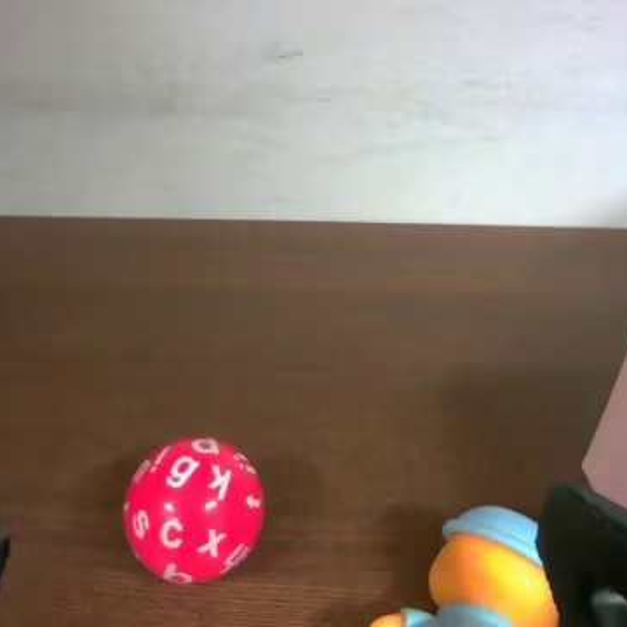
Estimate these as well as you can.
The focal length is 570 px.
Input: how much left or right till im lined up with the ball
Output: 0.034 meters to the left.
